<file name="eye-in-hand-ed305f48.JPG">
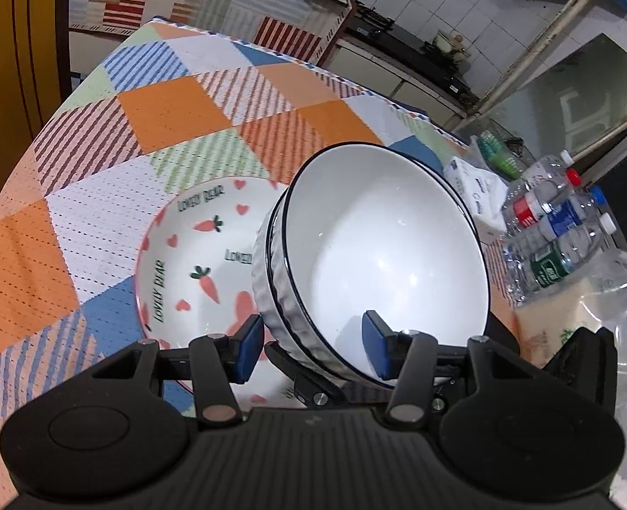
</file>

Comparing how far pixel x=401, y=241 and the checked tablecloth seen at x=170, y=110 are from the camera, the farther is the checked tablecloth seen at x=170, y=110.
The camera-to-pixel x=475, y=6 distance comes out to 1159mm.
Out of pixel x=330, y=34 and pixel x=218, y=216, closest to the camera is pixel x=218, y=216.
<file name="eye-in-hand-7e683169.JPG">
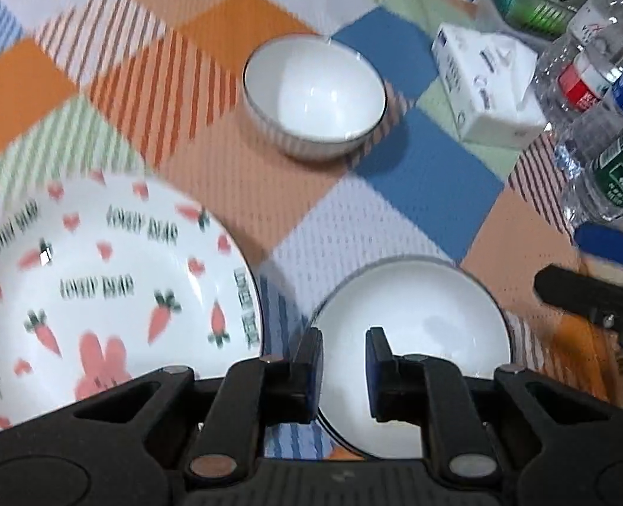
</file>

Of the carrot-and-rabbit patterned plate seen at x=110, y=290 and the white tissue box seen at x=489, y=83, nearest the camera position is the carrot-and-rabbit patterned plate.
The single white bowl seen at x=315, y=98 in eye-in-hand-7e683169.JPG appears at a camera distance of 386mm.
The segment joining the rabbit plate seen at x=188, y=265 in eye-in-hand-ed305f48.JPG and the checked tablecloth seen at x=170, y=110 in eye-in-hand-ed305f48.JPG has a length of 232mm.
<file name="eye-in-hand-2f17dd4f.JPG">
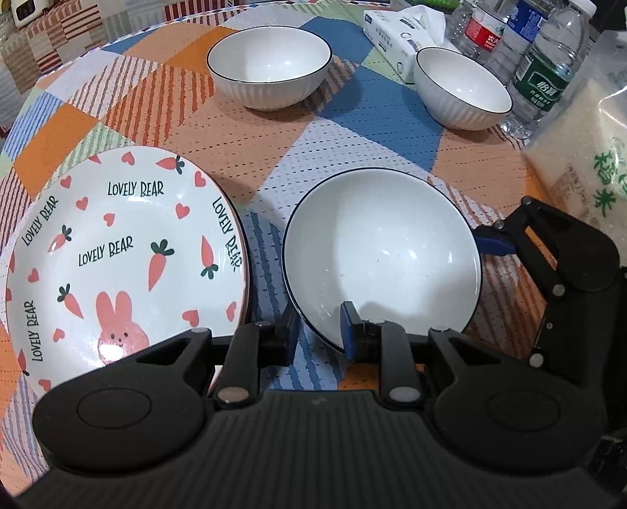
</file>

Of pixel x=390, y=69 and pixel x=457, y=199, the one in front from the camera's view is pixel x=457, y=199.
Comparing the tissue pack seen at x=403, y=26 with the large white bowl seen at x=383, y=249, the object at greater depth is the tissue pack.
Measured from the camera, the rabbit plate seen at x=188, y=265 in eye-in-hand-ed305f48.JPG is 245mm away.
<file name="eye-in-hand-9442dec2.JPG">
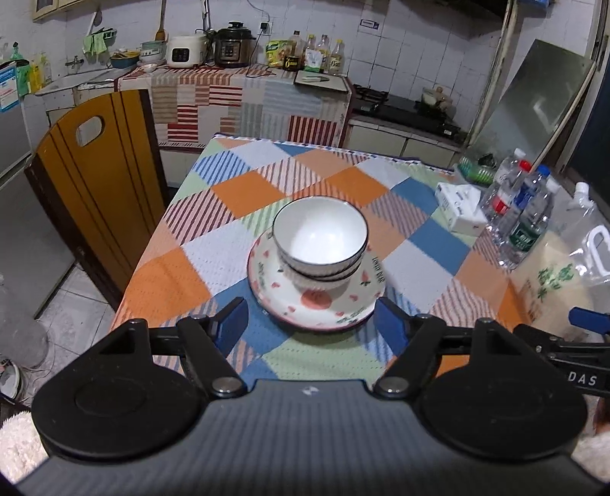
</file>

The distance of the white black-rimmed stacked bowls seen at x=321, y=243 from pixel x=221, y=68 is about 1494mm.
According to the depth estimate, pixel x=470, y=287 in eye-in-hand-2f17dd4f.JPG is 159mm from the camera.
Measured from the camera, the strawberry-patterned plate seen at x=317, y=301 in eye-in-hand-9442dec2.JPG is 393mm away.
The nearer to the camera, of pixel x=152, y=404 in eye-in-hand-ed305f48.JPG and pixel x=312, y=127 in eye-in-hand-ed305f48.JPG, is pixel x=152, y=404 in eye-in-hand-ed305f48.JPG.
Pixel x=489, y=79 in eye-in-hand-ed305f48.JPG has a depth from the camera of 1276mm.
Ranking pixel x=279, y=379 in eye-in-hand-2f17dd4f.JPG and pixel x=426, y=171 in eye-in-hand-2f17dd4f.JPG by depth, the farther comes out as pixel x=426, y=171 in eye-in-hand-2f17dd4f.JPG.
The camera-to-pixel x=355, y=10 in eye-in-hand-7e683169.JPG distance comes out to 484mm.
